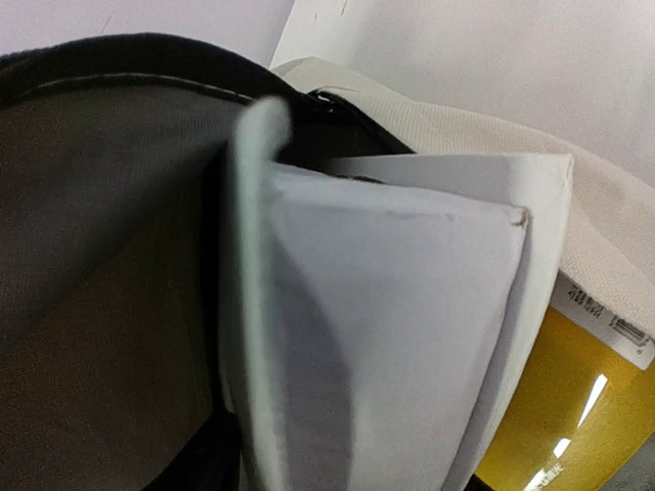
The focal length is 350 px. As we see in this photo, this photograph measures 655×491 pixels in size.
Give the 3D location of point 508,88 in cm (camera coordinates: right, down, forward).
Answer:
(12.0, -10.1, 18.9)

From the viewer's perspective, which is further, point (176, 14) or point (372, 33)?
point (176, 14)

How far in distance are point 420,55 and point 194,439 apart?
29.1 centimetres

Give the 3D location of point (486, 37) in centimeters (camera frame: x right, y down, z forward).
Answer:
(11.8, -14.8, 20.0)

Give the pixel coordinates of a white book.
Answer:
(388, 327)

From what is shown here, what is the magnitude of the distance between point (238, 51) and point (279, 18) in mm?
86

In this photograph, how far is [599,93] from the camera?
0.141 meters

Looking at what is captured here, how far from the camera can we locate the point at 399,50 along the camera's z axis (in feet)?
0.884

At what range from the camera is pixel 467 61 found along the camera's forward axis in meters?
0.214

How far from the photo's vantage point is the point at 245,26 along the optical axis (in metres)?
0.459

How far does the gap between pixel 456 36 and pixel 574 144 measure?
128 mm

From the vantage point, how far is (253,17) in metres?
0.458

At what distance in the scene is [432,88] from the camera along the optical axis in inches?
9.45

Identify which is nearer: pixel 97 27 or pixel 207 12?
pixel 97 27

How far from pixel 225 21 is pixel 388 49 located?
303 mm

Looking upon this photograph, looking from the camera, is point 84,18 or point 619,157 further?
point 84,18

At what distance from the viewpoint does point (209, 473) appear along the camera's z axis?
0.205ft

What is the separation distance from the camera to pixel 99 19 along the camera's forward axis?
351 mm
